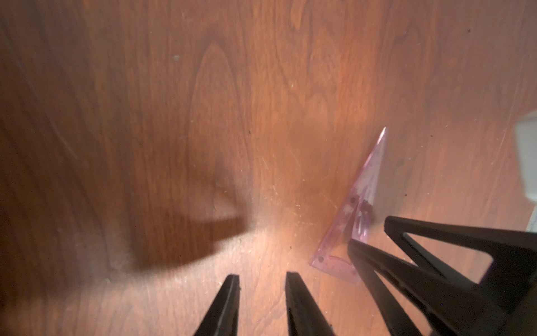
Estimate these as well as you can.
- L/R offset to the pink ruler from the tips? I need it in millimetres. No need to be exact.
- Right: 71mm.
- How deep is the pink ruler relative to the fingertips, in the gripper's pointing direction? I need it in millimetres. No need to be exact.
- ~57mm.
